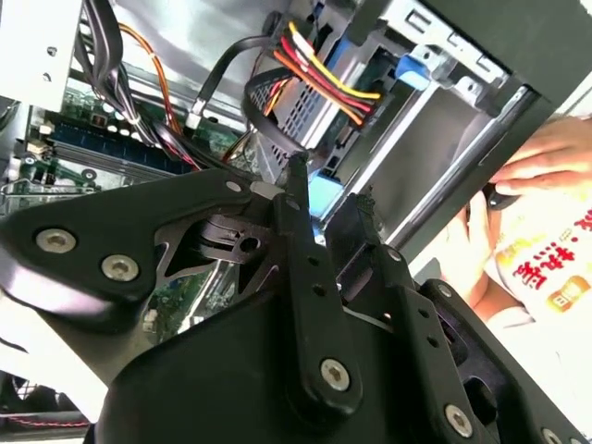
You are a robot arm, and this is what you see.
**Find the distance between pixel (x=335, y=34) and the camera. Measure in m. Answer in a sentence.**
It's roughly 0.212 m from the lens.

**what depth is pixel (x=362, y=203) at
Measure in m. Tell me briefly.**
Estimated at 0.148 m.

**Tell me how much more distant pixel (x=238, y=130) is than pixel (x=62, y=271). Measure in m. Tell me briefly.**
About 0.275 m further away.

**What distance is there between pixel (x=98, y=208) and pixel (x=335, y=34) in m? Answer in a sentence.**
It's about 0.183 m.

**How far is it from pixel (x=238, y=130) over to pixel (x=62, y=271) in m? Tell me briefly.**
0.290 m or so.

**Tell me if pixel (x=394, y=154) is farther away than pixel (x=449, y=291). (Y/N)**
Y

